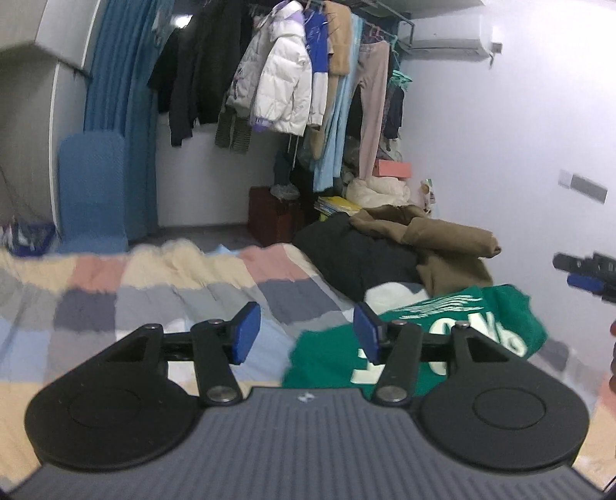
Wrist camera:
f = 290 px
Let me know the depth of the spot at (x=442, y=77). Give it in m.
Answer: approx. 1.9 m
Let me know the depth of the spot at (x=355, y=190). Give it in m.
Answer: approx. 2.0 m
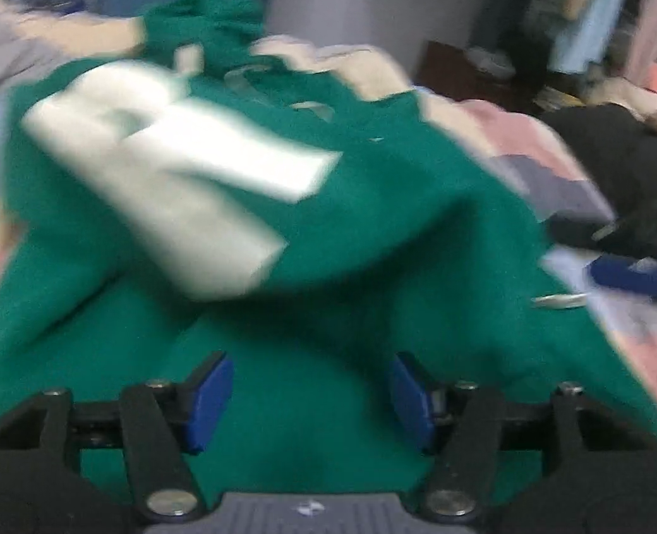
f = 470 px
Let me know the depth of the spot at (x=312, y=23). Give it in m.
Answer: approx. 2.3 m
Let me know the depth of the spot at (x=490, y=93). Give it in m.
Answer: approx. 2.0 m
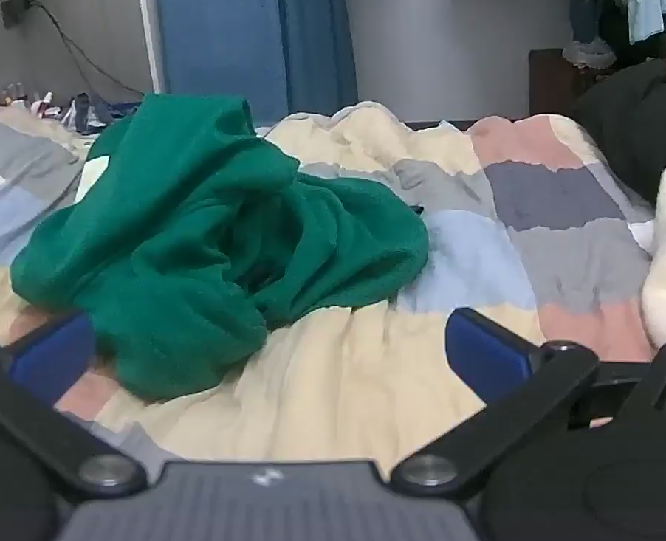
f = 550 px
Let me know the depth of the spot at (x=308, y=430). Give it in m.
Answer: approx. 0.4 m
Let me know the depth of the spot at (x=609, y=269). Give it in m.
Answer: approx. 0.6 m
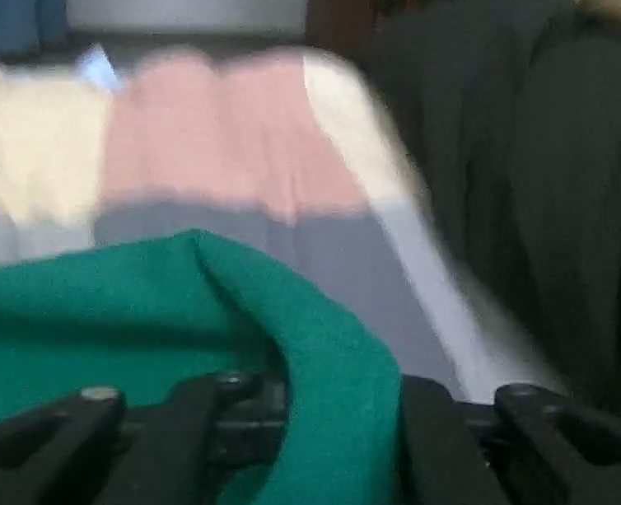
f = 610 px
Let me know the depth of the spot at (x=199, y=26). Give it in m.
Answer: approx. 2.2 m
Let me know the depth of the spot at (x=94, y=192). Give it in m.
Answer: approx. 0.3 m
